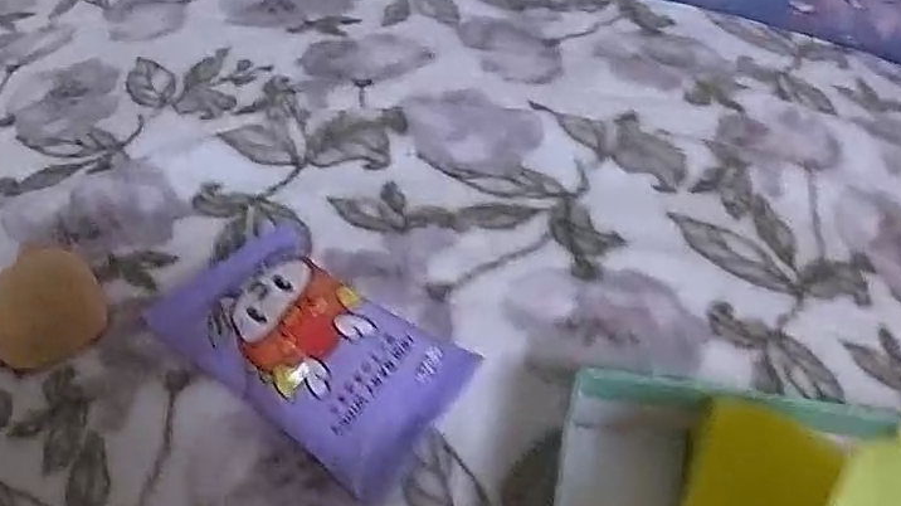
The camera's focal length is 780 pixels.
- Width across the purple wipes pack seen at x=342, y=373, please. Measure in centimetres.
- 5.0 cm.
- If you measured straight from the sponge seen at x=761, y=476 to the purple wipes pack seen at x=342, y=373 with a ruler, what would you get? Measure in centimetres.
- 13.5 cm.
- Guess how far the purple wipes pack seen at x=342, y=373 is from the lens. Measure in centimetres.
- 24.7 cm.
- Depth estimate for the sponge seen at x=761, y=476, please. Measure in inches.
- 8.0 in.
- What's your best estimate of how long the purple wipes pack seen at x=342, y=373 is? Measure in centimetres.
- 9.4 cm.
